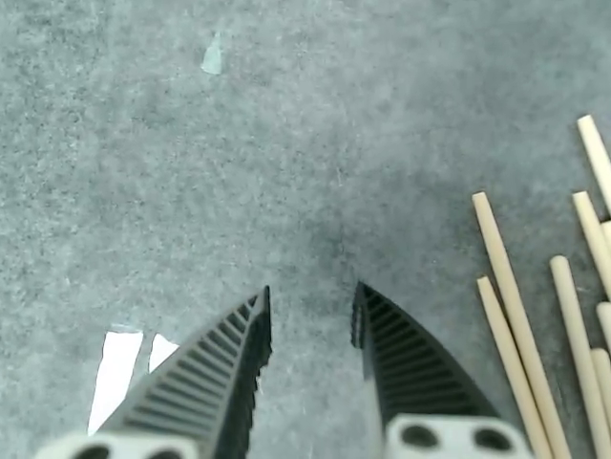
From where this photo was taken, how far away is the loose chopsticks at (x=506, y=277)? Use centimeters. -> It's 15.7 cm away.
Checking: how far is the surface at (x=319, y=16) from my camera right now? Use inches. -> Somewhere near 6.5 in.
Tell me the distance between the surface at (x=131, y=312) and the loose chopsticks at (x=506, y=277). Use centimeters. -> I get 14.2 cm.
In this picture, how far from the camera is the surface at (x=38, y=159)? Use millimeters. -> 171 mm or so.
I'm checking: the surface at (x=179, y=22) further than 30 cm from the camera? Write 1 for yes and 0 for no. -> 0
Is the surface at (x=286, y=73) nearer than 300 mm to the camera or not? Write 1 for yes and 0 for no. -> 1
